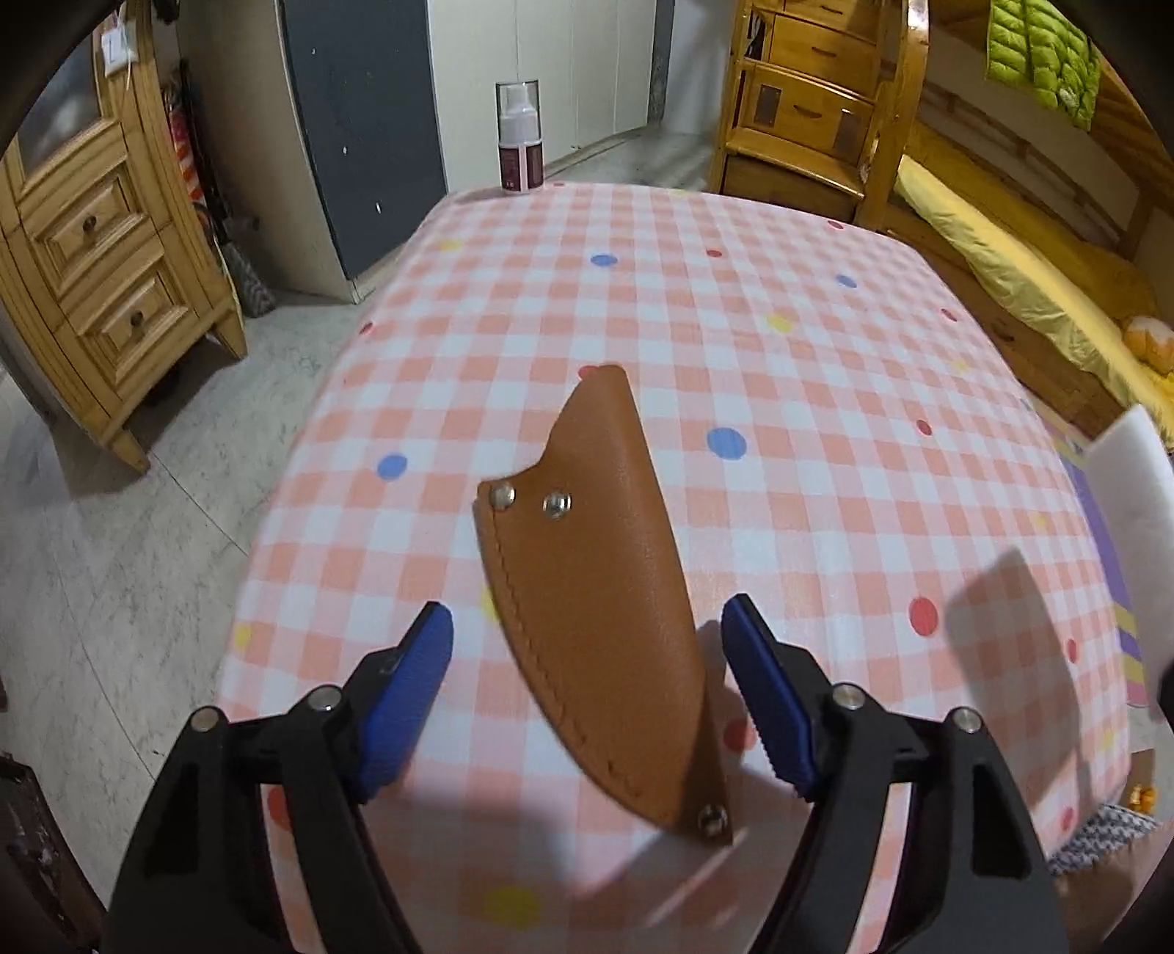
### With +z pointing forward from the camera, does the small spray bottle at 519,127 have the lesser z coordinate compared with the brown leather sheath?
no

### If two balls were rolled at equal speed straight from the camera, one to the brown leather sheath and one to the small spray bottle at 519,127, which object would be hit first, the small spray bottle at 519,127 or the brown leather sheath?
the brown leather sheath

